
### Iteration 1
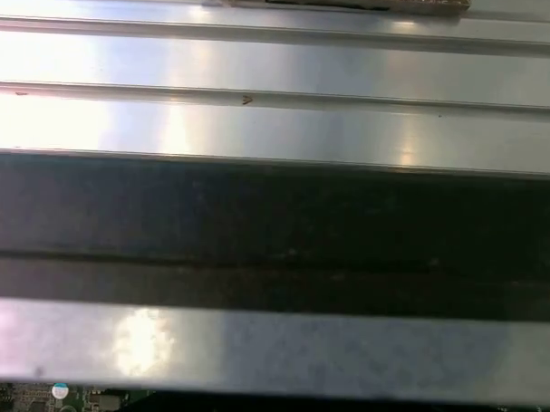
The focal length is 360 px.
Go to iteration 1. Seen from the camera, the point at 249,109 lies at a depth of 21.2 cm.

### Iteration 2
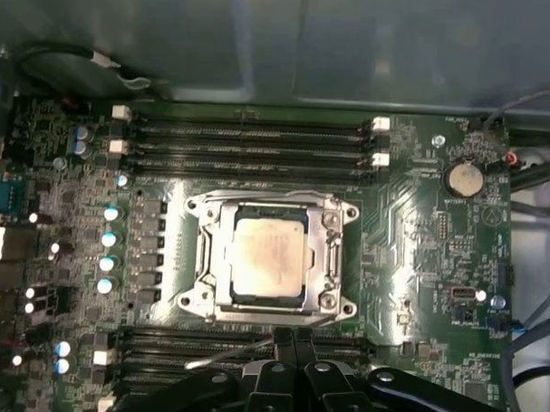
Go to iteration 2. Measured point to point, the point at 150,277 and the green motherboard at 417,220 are 15.8 cm apart.
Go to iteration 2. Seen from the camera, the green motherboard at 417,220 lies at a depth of 21.3 cm.
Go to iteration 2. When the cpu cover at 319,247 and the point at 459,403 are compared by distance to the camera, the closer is the point at 459,403.
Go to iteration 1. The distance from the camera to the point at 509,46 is 21.3 cm.
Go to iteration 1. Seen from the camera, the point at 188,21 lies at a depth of 21.3 cm.
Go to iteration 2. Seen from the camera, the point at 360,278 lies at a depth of 21.0 cm.
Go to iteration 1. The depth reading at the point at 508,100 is 21.0 cm.
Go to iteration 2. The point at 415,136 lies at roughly 21.8 cm from the camera.
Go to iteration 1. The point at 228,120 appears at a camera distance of 21.2 cm.
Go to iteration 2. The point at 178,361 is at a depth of 20.2 cm.
